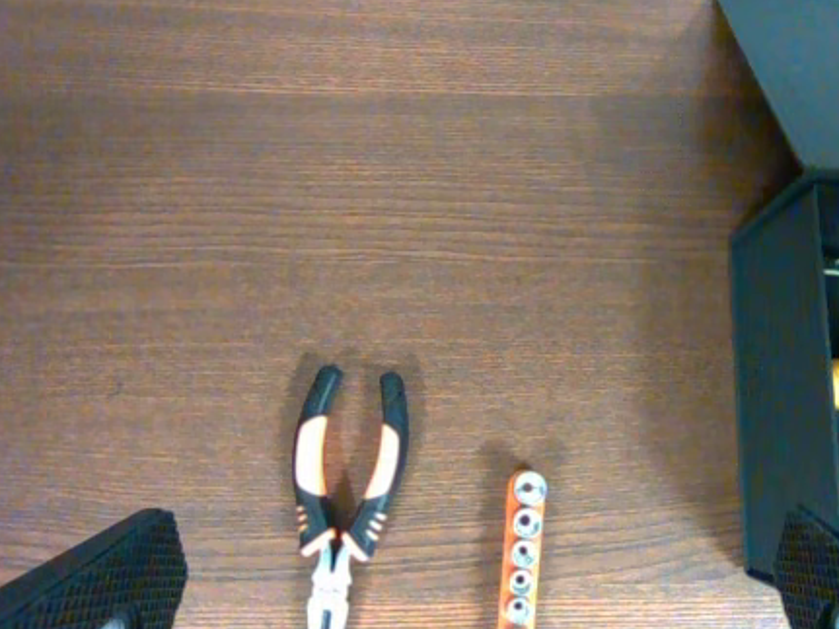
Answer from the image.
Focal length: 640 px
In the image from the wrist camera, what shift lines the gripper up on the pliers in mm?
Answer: Left: 68 millimeters / down: 160 millimeters
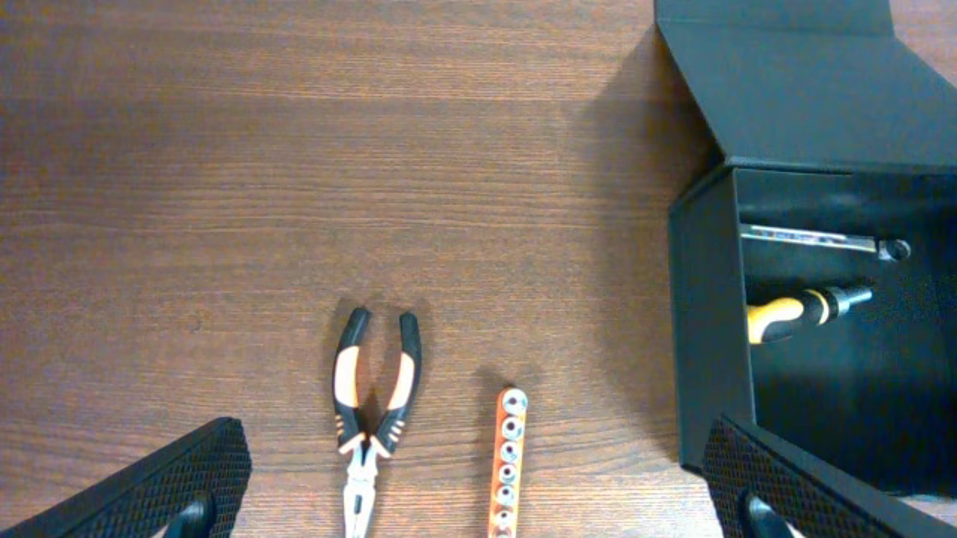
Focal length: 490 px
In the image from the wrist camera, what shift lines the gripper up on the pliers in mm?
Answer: Left: 68 millimeters / down: 160 millimeters
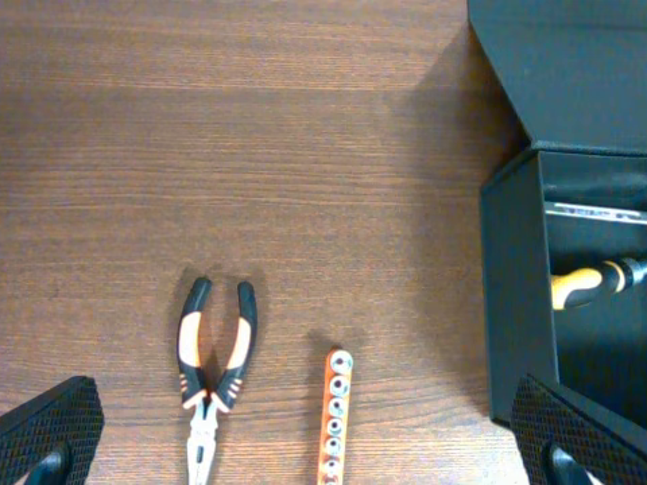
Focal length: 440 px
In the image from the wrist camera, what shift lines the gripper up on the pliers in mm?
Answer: Left: 65 millimeters / down: 159 millimeters
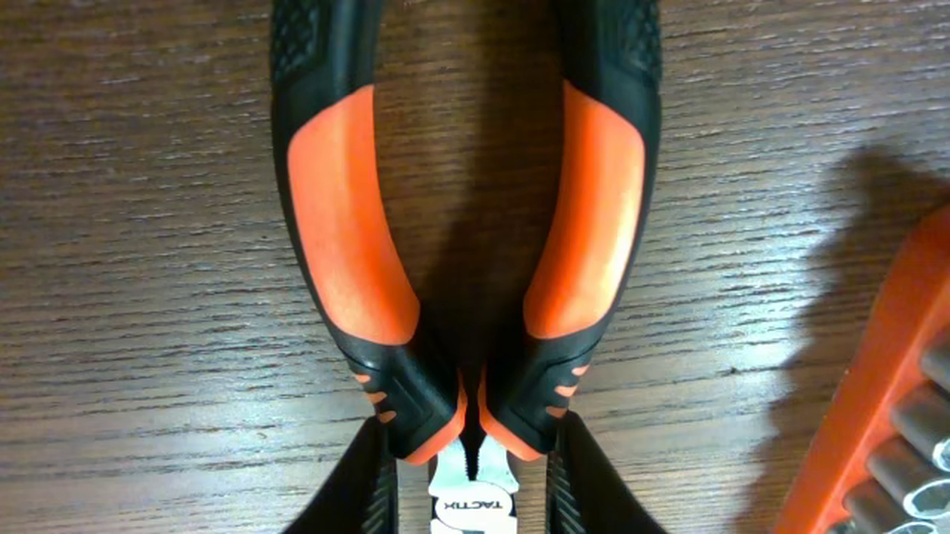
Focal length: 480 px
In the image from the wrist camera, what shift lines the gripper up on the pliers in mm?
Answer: Left: 18 millimeters / up: 72 millimeters
